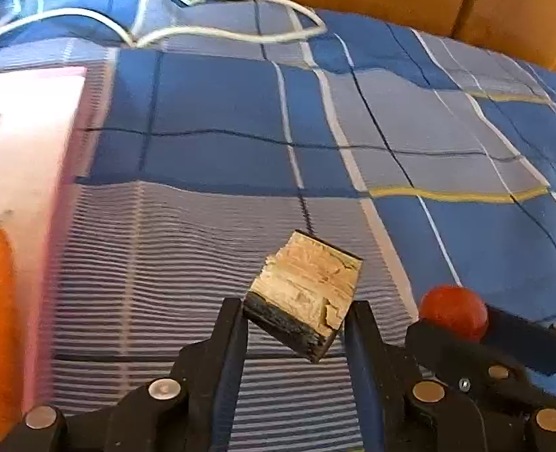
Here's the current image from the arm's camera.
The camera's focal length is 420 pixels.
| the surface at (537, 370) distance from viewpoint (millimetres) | 136 |
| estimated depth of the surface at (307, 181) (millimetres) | 252 |
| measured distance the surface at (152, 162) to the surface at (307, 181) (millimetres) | 94 |
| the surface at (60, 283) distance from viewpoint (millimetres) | 169 |
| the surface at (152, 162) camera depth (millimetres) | 235 |
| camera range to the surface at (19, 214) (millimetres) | 186 |
